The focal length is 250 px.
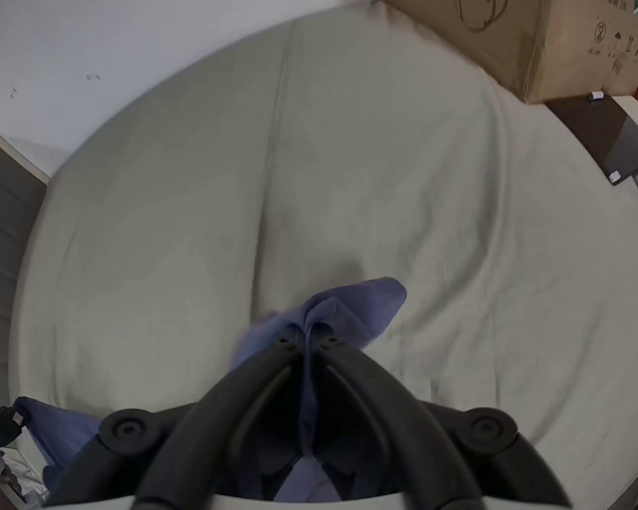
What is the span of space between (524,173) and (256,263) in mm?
314

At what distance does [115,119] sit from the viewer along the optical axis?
56.0cm

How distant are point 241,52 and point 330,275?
60.4cm

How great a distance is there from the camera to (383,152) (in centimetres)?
26.4

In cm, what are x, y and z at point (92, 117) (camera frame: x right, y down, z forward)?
(-81.7, -46.4, 56.5)

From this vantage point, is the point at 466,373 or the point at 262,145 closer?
the point at 466,373

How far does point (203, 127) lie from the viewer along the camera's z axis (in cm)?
36.8

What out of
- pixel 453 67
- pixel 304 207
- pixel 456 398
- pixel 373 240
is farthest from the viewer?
pixel 453 67

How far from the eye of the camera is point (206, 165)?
326mm

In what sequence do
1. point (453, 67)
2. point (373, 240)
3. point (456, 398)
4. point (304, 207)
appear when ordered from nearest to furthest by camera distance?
point (456, 398) < point (373, 240) < point (304, 207) < point (453, 67)

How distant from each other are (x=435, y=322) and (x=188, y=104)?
0.573 m

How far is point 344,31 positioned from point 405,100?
11.95 inches

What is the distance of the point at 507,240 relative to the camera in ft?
0.660

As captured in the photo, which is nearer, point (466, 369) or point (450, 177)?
point (466, 369)

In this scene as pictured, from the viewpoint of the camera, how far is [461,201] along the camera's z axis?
0.224 meters

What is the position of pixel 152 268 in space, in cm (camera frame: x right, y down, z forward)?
(-21.6, 2.3, 28.6)

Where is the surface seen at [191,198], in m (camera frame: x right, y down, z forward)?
(-0.174, -0.074, 0.310)

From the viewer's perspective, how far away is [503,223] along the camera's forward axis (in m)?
0.207

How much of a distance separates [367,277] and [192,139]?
362 millimetres

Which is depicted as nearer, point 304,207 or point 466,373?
point 466,373

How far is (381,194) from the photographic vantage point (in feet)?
0.812

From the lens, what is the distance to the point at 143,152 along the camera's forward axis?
0.401 metres

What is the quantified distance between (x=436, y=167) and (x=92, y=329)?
52.0cm
